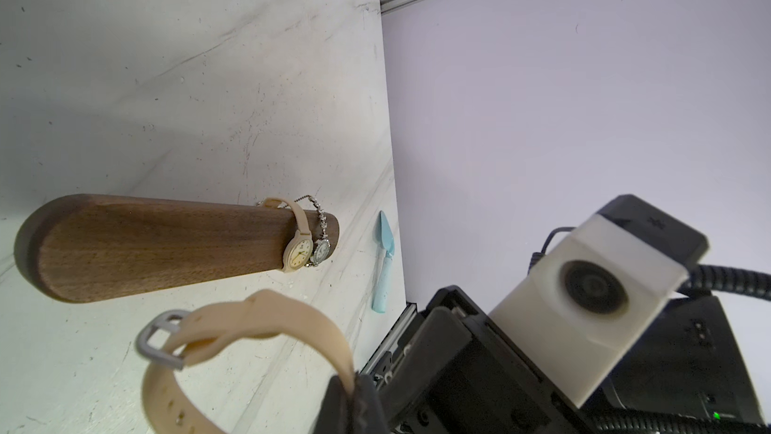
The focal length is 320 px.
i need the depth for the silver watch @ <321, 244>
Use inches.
12.3 in
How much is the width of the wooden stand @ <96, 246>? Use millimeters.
49 mm
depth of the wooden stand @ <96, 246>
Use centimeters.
15.2 cm
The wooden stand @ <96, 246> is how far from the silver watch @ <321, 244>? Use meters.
0.185 m
